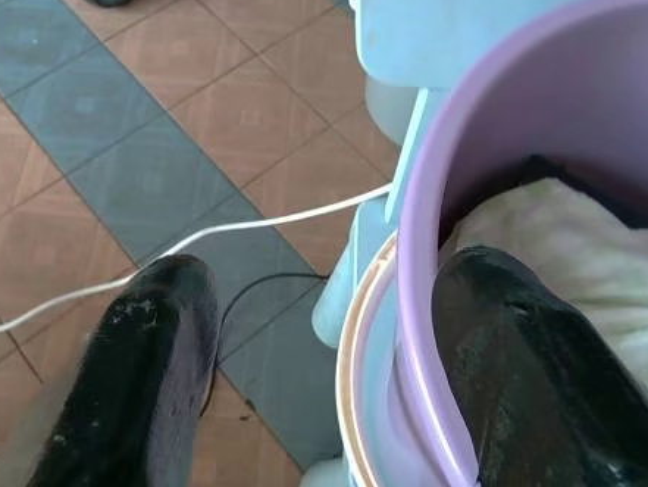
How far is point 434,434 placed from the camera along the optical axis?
0.641ft

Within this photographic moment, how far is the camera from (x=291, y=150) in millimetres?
962

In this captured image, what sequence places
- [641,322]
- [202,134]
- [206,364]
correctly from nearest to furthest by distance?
[206,364], [641,322], [202,134]

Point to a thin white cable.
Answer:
(112,284)

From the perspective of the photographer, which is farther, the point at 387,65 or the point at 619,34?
the point at 387,65

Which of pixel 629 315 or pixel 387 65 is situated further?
pixel 387 65

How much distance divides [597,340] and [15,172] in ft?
3.285

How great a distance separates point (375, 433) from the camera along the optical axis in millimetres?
312

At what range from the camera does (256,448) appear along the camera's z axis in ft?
2.570

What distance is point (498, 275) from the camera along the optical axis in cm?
8.8

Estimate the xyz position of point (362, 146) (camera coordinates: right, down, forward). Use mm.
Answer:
(61, -156, 971)

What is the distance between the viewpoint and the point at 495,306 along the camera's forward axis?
0.263 feet

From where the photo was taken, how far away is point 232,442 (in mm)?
784

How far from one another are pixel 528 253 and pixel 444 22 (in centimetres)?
16.1

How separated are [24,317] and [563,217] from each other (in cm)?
75.7

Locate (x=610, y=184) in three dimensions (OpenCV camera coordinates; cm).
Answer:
(19.0, -3.9, 40.4)

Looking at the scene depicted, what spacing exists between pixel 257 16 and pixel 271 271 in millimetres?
480

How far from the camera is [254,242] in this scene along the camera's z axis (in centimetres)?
89.9
